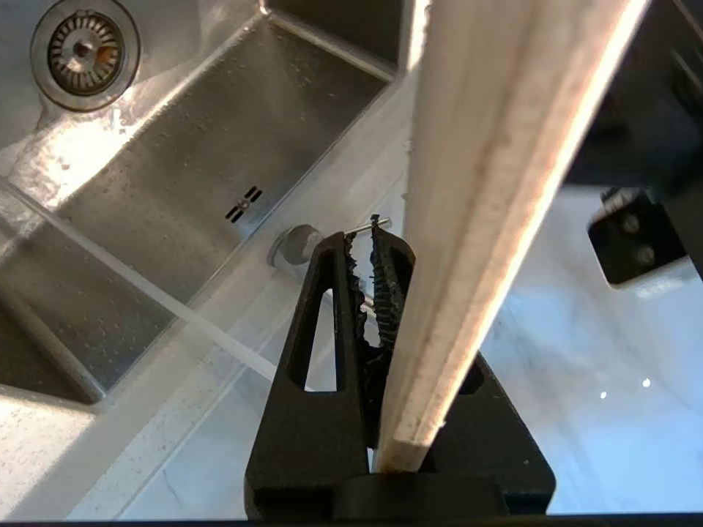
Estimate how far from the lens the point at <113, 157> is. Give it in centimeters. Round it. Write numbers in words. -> Fifty-three centimetres.
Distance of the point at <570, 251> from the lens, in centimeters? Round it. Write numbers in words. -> Sixty-two centimetres.
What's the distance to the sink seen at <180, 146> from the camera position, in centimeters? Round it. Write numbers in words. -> Fifty-three centimetres.
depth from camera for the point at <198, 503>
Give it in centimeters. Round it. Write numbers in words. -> Fifty-one centimetres.
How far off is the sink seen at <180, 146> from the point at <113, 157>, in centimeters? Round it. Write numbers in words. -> Eight centimetres.
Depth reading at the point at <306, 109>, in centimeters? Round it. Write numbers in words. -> Fifty-six centimetres.
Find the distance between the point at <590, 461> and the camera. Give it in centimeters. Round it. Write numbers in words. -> Fifty-three centimetres.
